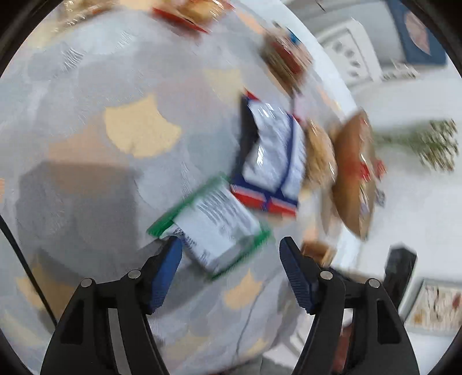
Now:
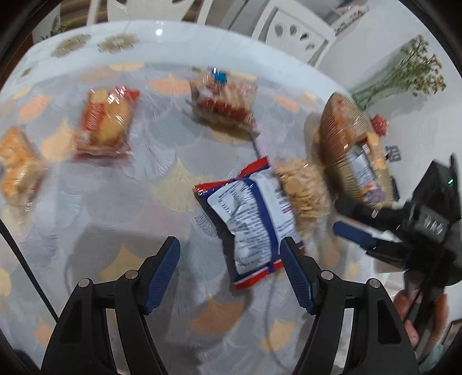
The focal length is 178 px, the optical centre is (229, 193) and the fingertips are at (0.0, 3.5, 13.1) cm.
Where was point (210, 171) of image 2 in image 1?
[257, 92]
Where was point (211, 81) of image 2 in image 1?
[287, 37]
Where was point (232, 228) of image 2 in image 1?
[261, 131]
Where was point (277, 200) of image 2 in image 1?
[299, 147]
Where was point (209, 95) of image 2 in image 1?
[285, 43]
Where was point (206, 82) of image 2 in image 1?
[283, 35]
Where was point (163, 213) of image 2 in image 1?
[205, 92]
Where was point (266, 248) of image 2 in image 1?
[278, 169]
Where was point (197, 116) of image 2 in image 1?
[262, 53]
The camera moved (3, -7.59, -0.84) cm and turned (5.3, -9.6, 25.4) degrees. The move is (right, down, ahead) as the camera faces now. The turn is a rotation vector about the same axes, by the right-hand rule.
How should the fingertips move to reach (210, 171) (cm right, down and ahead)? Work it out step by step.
Same point in image 1: (257, 92)
Lens distortion: too large to triangulate
Depth: about 17.6 cm
Right of the camera = (x - centre x) * depth / focal length = (210 - 229) * 17.6 / 178 = -1.9 cm
Down from the camera = (y - centre y) * depth / focal length = (171 - 193) * 17.6 / 178 = -2.2 cm
From the fingertips = (right, down, depth) - fingertips = (-1.9, -2.2, 17.6) - (0.0, 3.5, 13.1) = (-1.9, -5.7, 4.5) cm
Between the fingers? no
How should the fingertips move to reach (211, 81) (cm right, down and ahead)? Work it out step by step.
Same point in image 1: (287, 37)
Lens distortion: too large to triangulate
Depth: about 16.6 cm
Right of the camera: about -1.9 cm
Down from the camera: about -12.2 cm
From the fingertips = (right, down, depth) - fingertips = (-1.9, -12.2, 16.6) - (0.0, 3.5, 13.1) = (-1.9, -15.7, 3.5) cm
Between the fingers? no
